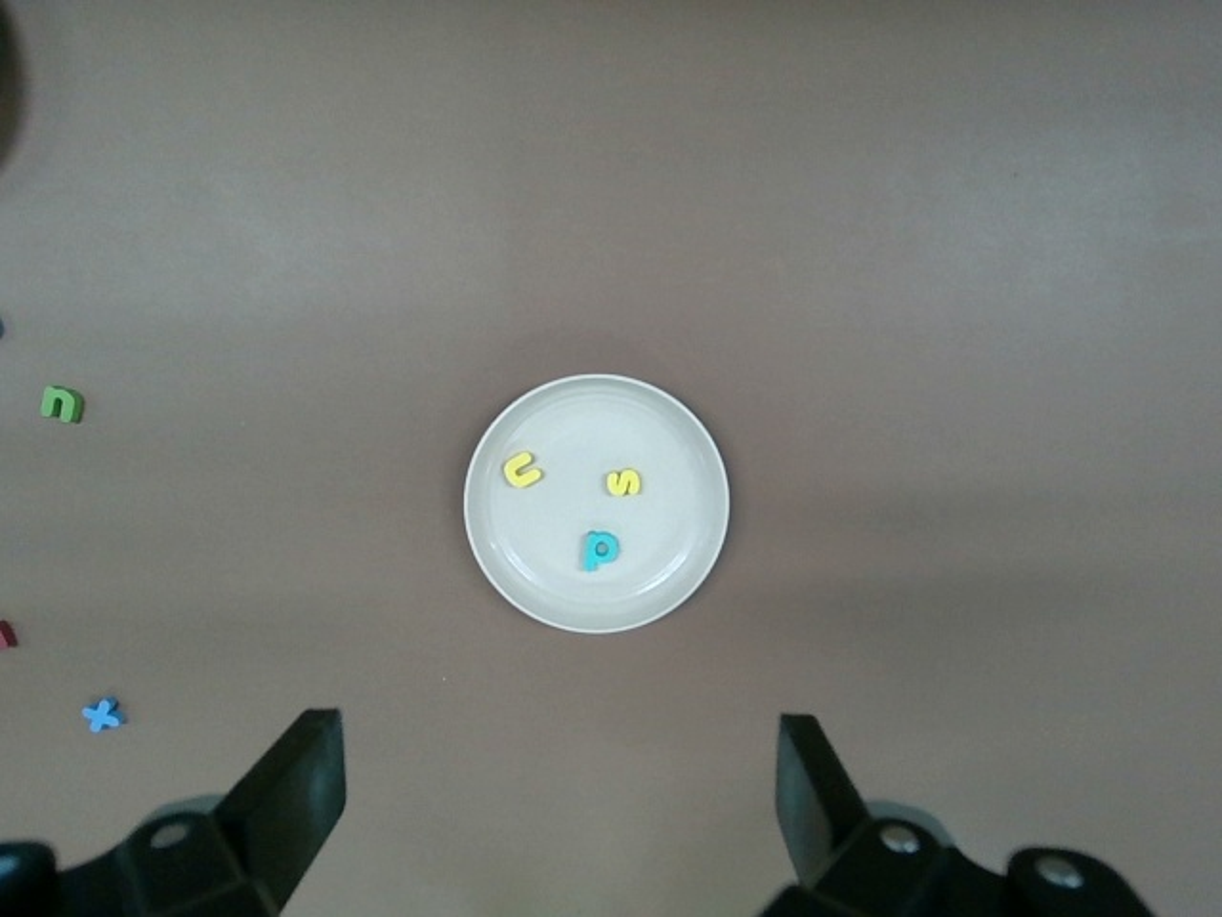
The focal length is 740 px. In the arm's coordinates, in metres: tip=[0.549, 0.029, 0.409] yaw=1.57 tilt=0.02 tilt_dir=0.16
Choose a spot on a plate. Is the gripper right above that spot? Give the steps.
Plate: at (596, 497)
Where the gripper would land: (594, 468)
Offset right in the image ≈ 0.001 m
Offset up in the image ≈ -0.023 m
Image right, in the arm's axes = (cos(yaw), sin(yaw)) = (cos(1.57), sin(1.57)) = (0.001, 1.000)
Image up, in the arm's axes = (-sin(yaw), cos(yaw)) = (-1.000, 0.001)
Move = offset right × image right + offset up × image up = 0.001 × (0.001, 1.000) + (-0.023) × (-1.000, 0.001) = (0.023, 0.001) m
Goal = tip + move = (0.549, 0.029) + (0.023, 0.001) = (0.572, 0.030) m
Length of the move = √(0.023² + 0.001²) = 0.023 m
Lined up (within 0.02 m)? 0.023 ≥ 0.02, so no
